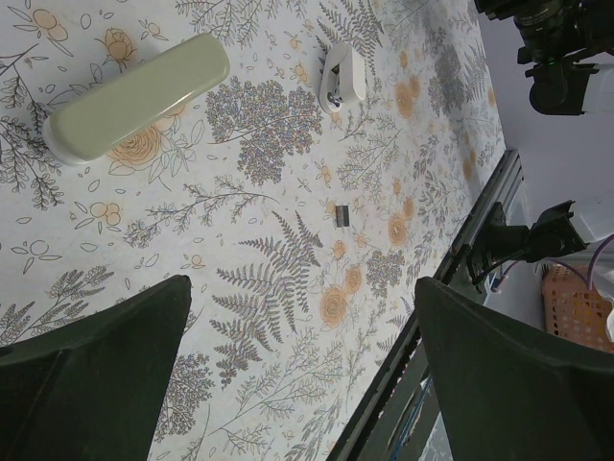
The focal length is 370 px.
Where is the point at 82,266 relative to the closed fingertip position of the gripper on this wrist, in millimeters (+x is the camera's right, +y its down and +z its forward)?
(-127, -1, 65)

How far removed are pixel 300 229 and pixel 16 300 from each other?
0.21 metres

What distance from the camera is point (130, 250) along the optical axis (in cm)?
23.4

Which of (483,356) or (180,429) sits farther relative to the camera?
(180,429)

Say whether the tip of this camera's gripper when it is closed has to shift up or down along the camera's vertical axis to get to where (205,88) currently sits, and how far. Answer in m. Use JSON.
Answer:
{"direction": "up", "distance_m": 0.104}

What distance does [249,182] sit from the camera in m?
0.30

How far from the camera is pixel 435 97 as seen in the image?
1.825 feet

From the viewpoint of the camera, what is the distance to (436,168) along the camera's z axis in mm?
555

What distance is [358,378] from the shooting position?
0.40 m

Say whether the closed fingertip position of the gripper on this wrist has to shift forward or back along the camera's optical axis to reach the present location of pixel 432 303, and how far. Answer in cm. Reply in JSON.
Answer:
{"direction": "back", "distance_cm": 1.9}

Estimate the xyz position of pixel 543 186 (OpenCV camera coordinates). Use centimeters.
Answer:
(56.3, -11.7, 88.8)

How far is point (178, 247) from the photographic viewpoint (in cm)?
25.7

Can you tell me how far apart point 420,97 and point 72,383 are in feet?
1.77

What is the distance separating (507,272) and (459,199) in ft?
0.80

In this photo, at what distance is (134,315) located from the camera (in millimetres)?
103

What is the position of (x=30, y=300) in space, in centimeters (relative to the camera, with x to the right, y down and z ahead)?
(-14.8, 3.4, 19.5)

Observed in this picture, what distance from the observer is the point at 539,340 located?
0.08 metres

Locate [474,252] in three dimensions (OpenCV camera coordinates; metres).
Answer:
(0.281, 0.028, 0.632)

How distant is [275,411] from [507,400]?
0.27 meters

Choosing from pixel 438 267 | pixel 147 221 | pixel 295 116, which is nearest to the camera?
pixel 147 221

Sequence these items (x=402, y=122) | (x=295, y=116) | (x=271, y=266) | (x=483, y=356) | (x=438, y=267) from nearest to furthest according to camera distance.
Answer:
1. (x=483, y=356)
2. (x=271, y=266)
3. (x=295, y=116)
4. (x=402, y=122)
5. (x=438, y=267)

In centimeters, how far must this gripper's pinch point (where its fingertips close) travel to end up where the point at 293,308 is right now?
19.1

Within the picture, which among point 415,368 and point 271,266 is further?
point 415,368

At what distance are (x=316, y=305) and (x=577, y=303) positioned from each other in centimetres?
89.3

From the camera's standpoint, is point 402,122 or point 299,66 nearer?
point 299,66

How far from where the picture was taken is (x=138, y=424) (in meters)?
0.11

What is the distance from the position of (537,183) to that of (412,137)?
1.859ft
